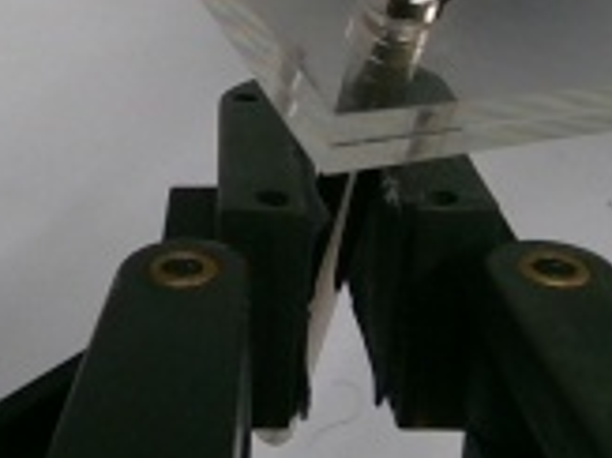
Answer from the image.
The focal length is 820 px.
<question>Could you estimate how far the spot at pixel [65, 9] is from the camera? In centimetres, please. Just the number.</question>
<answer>18.9</answer>
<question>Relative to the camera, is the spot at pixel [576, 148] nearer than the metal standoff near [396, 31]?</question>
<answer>no</answer>
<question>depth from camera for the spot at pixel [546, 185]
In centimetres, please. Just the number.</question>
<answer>21.3</answer>
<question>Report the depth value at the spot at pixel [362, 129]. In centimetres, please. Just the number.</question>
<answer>7.7</answer>
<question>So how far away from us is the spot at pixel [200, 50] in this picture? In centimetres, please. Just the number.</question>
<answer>19.7</answer>
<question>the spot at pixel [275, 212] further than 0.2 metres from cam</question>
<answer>no</answer>
